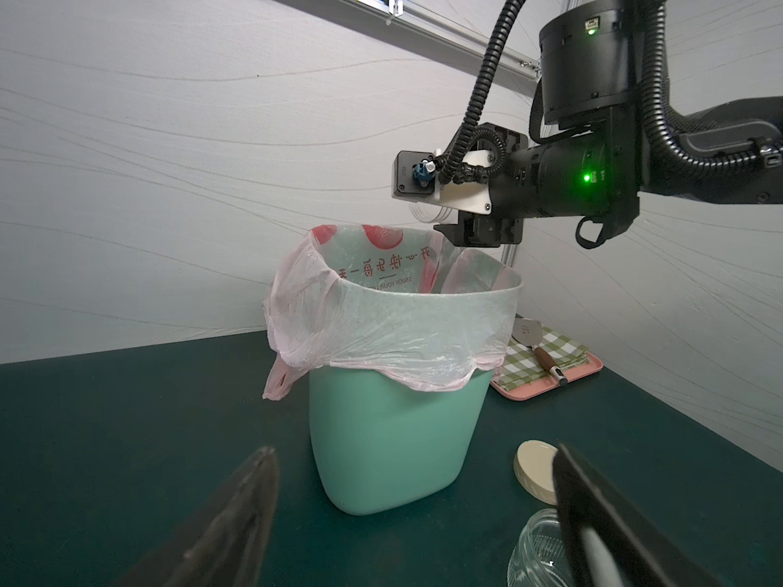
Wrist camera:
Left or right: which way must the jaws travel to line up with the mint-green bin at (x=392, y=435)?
Left

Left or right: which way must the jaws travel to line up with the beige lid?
Right

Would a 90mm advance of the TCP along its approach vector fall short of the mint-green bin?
Yes

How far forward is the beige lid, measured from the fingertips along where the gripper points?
243mm

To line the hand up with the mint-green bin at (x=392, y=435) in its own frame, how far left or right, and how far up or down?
21mm to the left; 173mm down

